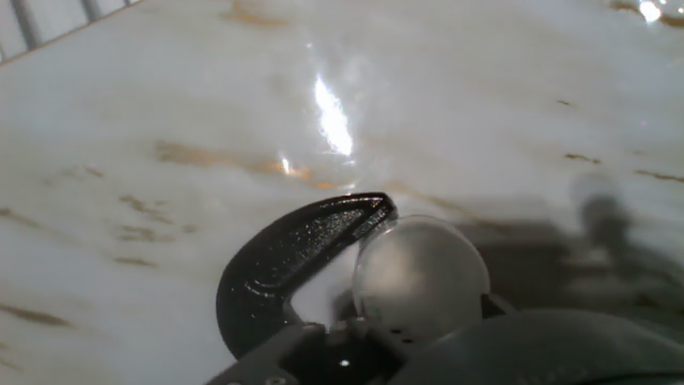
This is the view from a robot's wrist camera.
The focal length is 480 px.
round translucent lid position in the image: (420, 275)
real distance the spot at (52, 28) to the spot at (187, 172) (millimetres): 127
